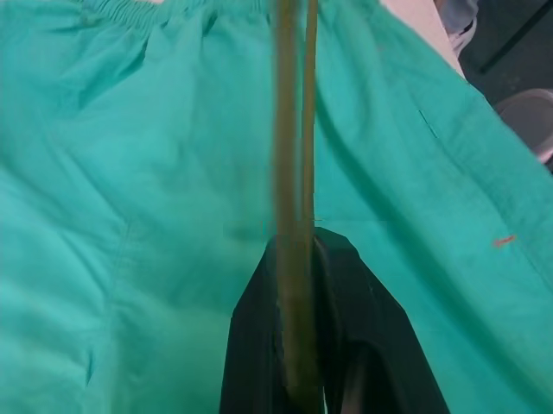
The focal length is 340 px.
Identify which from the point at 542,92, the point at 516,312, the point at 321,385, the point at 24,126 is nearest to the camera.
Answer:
the point at 321,385

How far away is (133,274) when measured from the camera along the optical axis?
0.17 meters

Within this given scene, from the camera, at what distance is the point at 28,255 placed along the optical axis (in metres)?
0.17

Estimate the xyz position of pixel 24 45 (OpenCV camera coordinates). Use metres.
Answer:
(-0.180, -0.118, 0.241)

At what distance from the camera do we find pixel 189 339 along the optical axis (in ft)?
0.53

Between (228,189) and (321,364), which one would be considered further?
(228,189)

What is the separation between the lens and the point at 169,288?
0.17 metres

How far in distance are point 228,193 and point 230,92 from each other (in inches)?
2.70

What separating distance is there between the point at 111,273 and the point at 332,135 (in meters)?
0.14

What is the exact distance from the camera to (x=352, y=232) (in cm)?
19.0

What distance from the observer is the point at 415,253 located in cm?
18.0

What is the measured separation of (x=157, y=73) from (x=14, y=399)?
191 mm

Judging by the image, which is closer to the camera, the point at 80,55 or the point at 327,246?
the point at 327,246

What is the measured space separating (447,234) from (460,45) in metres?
0.99

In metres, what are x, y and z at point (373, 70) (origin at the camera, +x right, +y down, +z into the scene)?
(0.060, -0.086, 0.209)

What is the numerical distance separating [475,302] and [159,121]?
196mm

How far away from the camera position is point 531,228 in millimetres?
163

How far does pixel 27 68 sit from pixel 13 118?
0.04 m

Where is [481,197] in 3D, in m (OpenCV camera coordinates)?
(0.106, -0.006, 0.174)

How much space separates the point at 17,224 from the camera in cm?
17.5

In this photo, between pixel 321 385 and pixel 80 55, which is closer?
pixel 321 385

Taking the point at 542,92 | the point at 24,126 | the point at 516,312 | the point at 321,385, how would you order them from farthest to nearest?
the point at 542,92
the point at 24,126
the point at 516,312
the point at 321,385

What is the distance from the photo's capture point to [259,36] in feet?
0.75
